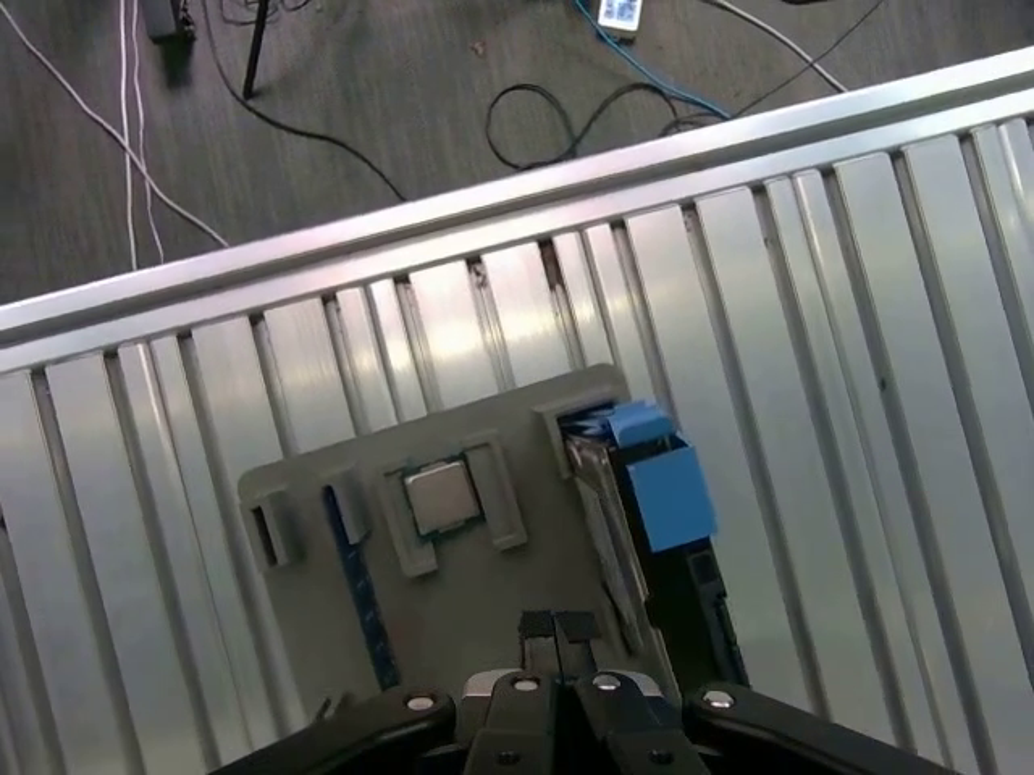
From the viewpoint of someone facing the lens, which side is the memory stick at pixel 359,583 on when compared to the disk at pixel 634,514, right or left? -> Right.
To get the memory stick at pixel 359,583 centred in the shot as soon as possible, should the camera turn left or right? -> Left.
